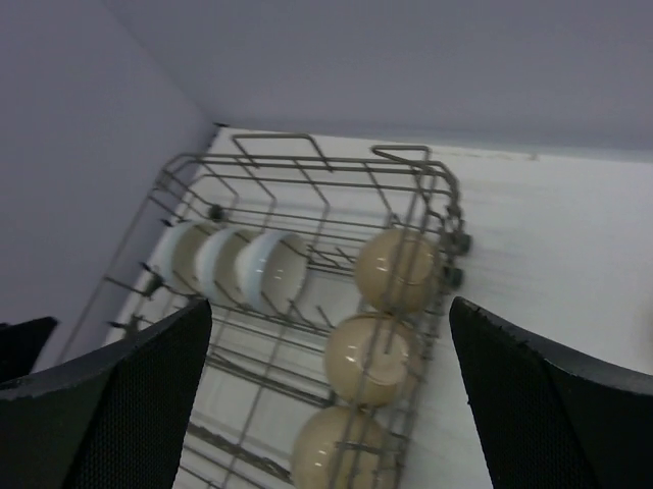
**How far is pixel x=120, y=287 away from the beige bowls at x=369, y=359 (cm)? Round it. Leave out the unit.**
63

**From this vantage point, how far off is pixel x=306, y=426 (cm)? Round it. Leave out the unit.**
45

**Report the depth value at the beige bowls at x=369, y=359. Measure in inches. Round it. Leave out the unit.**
17

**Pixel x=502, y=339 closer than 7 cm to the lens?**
No.

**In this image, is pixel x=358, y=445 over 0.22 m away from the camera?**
Yes.

